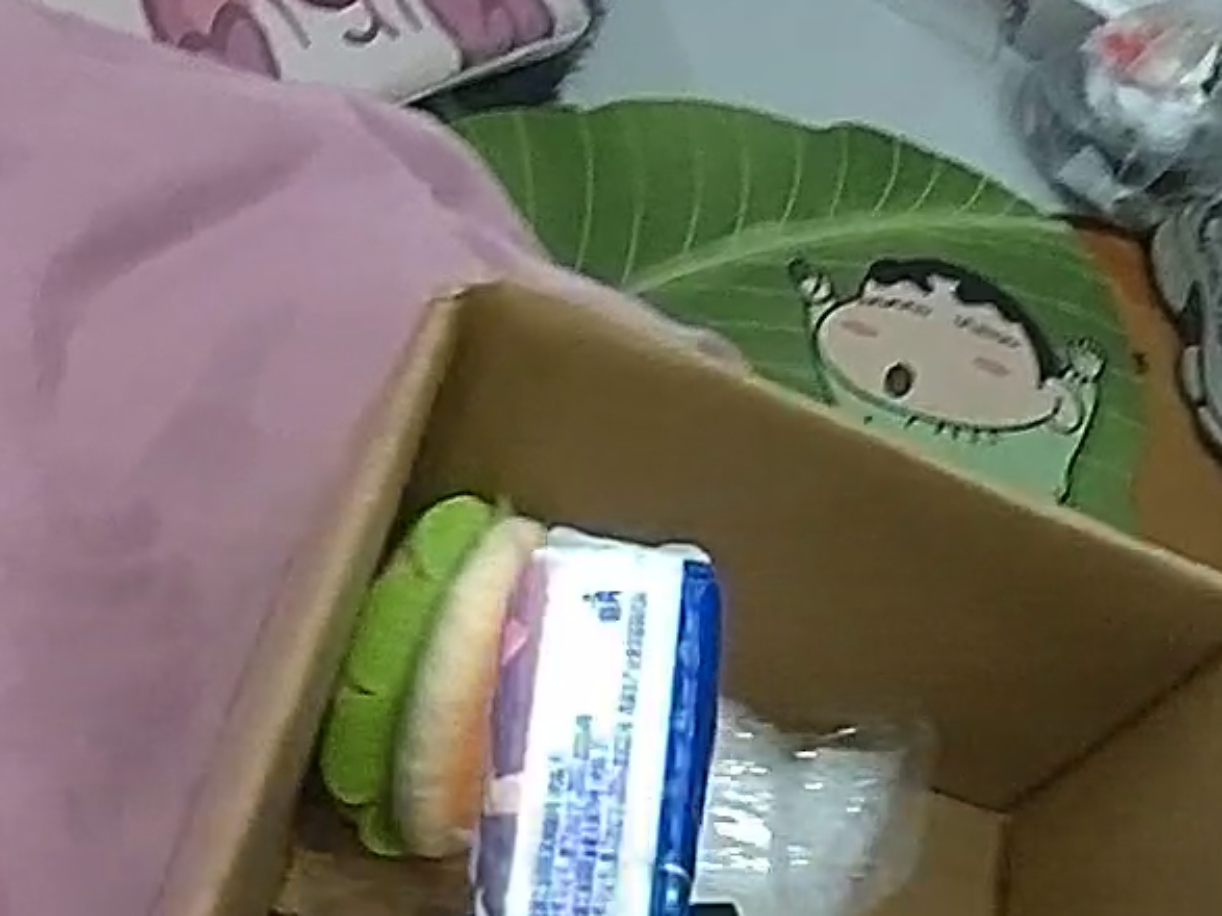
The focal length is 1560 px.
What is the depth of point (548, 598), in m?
0.14
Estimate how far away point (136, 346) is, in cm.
30.8
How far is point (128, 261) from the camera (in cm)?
31.5
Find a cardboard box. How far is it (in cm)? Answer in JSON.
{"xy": [1137, 827], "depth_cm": 27.0}
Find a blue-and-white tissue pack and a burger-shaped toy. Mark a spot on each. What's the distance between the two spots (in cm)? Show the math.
Blue-and-white tissue pack: at (586, 850), depth ~ 13.1 cm
Burger-shaped toy: at (423, 702), depth ~ 24.7 cm
Offset across the image ~ 2.6 cm
Depth offset = 24.7 - 13.1 = 11.6 cm
Total distance = sqrt(offset across the image**2 + depth offset**2) = sqrt(2.6**2 + 11.6**2) = 11.9 cm
